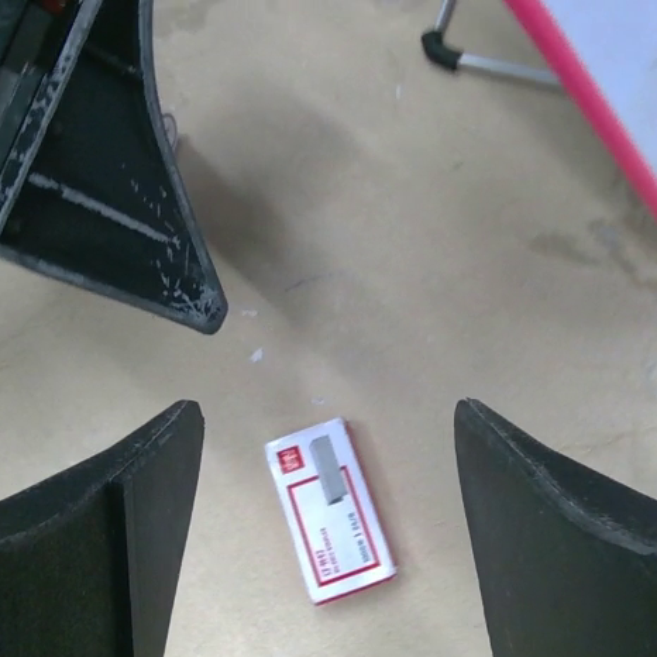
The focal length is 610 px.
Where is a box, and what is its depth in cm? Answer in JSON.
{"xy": [340, 543], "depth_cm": 25.1}
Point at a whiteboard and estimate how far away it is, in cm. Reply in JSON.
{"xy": [652, 59], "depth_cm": 19.5}
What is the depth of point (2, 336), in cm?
31.0
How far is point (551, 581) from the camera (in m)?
0.083
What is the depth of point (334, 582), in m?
0.247
